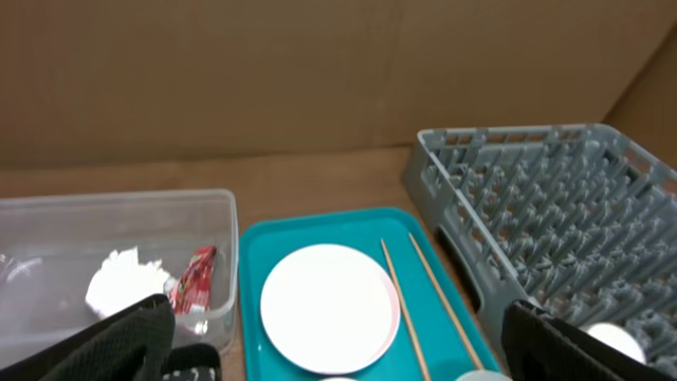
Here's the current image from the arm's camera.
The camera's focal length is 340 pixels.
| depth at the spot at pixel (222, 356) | 41 centimetres |
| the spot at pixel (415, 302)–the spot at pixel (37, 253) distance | 53 centimetres |
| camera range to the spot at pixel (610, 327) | 38 centimetres |
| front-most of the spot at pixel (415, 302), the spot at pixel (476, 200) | the spot at pixel (415, 302) |
